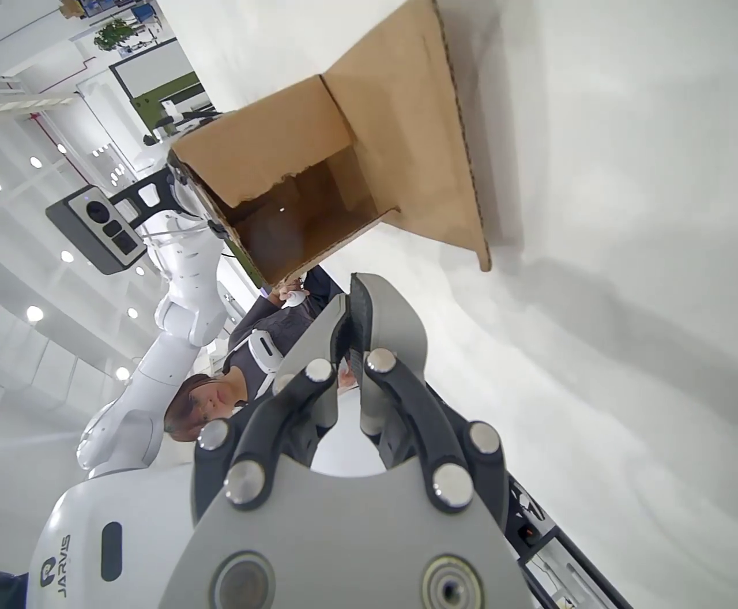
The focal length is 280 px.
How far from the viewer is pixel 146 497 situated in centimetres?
36.6

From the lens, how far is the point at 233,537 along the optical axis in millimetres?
50

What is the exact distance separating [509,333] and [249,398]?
3.225ft

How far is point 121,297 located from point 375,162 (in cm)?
748.4

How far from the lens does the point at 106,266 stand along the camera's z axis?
0.218 m

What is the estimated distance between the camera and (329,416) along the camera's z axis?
0.085m

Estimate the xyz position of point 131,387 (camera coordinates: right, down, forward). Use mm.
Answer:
(-440, 186, 511)

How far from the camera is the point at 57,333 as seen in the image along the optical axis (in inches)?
168.05

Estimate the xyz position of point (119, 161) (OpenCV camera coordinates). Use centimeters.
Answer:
(-532.9, -288.4, 581.0)

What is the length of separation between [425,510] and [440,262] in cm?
10.7

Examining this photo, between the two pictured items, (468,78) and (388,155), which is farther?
(388,155)

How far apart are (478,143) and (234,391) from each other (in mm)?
1004

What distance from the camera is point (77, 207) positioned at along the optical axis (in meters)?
0.191

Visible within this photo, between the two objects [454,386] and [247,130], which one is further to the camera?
[454,386]

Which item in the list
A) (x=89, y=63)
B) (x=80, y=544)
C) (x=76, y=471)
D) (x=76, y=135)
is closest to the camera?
(x=80, y=544)

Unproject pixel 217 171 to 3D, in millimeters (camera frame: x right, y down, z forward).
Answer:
(-55, -47, 105)

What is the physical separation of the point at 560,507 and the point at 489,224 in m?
0.220

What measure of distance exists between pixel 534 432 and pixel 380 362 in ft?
0.448

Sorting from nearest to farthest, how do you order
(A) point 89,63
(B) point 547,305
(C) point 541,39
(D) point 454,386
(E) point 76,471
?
(C) point 541,39, (B) point 547,305, (D) point 454,386, (E) point 76,471, (A) point 89,63

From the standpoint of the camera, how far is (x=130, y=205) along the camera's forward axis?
0.846ft

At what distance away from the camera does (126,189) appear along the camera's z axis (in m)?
0.248

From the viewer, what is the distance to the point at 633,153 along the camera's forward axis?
4.6 cm

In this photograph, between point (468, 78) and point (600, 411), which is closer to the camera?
point (468, 78)
